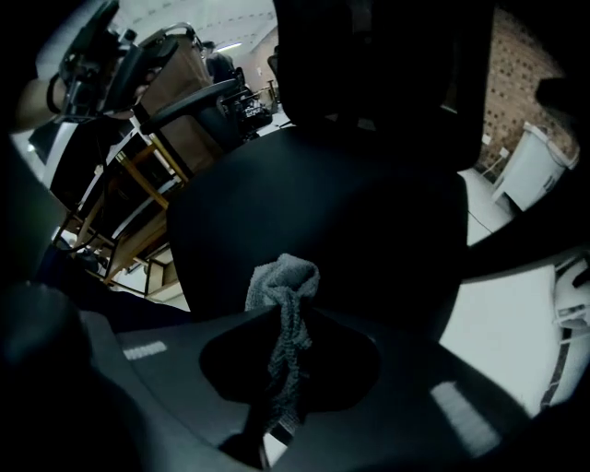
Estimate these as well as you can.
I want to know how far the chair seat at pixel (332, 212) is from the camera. 6.2 in
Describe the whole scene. A crumpled grey cloth hangs in the gripper at the front, with a black chair just behind it. Wooden framework and another dark chair are on the left, and a pale bin stands by a brownish patterned wall on the right. The edges of the view are dark and curved, as with a fisheye lens.
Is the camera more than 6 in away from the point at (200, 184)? yes
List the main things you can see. Grey cloth, gripper, black chairs, wooden frame, pale bin, patterned wall
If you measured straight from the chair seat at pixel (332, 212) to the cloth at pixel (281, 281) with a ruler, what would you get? 3.9 in
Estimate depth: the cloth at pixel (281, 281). 4.2 in
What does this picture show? A gripper's wide-angle camera shows a grey cloth held in front of a black chair in an indoor room.
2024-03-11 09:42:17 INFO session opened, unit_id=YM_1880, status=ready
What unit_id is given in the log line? The unit_id is YM_1880.
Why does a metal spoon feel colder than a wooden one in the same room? Metal conducts heat away from your hand faster than wood does.
